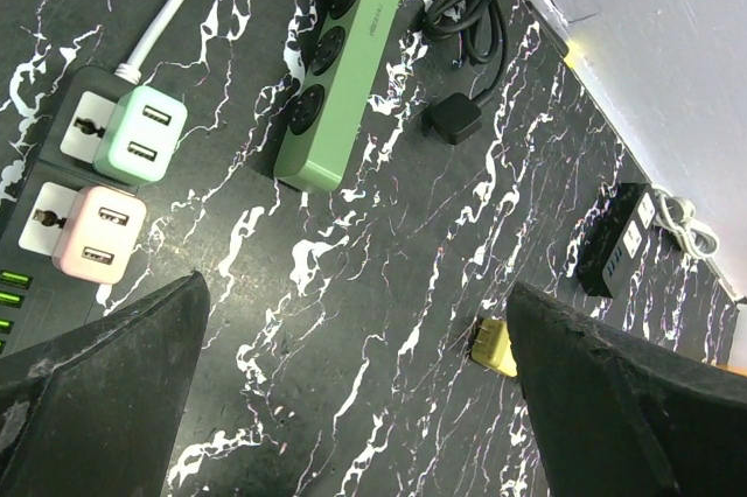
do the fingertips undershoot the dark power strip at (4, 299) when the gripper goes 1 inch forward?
yep
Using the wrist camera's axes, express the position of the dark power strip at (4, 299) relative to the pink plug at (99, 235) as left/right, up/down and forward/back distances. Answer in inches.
2.2 inches left, then 1.2 inches down, then 0.8 inches forward
